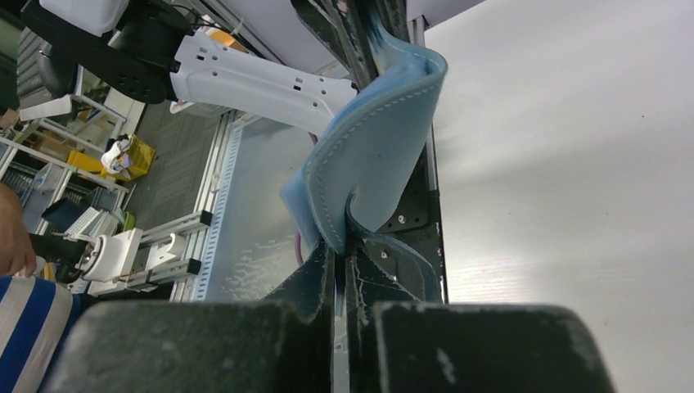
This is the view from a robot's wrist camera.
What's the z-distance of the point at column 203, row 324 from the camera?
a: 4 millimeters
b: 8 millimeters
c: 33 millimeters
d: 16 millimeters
c
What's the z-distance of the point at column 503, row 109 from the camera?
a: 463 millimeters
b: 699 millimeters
a
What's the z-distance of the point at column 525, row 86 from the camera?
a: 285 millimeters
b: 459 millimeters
b
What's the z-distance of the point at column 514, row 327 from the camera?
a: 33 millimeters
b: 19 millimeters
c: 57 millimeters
a
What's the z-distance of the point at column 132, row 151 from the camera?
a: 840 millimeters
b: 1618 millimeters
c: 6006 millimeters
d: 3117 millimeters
d
